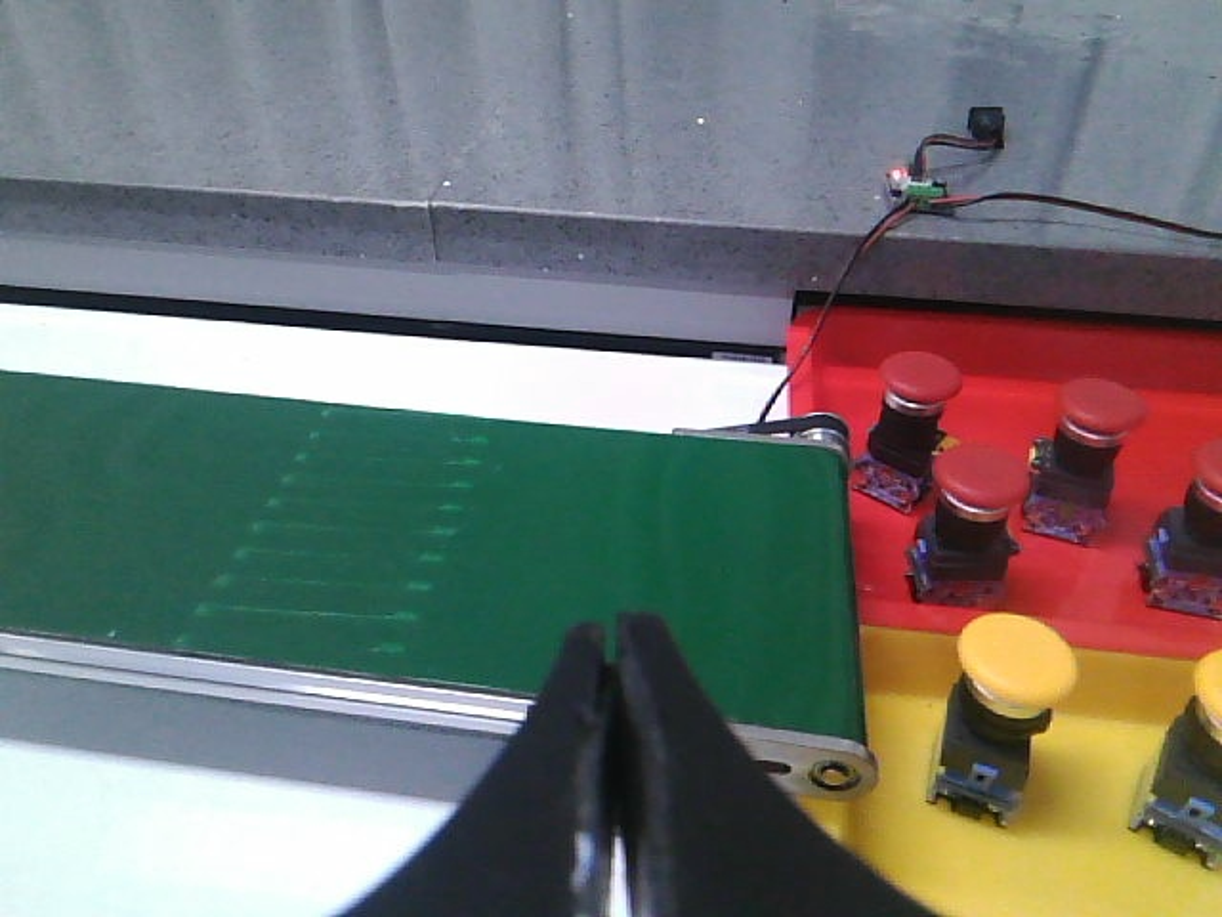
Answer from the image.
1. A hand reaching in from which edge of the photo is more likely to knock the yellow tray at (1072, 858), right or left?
Right
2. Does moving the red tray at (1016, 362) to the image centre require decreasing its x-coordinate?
Yes
